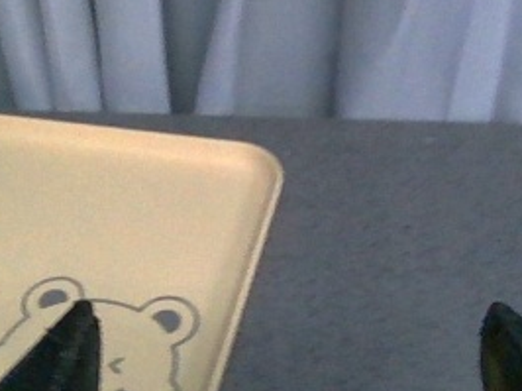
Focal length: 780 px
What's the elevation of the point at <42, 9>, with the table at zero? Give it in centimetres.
Its height is 8.8 cm.
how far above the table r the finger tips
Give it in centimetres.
The tips are 23.1 cm up.
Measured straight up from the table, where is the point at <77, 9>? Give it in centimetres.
Its height is 8.8 cm.
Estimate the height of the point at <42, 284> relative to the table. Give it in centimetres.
Its height is 0.0 cm.
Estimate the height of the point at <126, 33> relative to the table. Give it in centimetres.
It's 7.2 cm up.
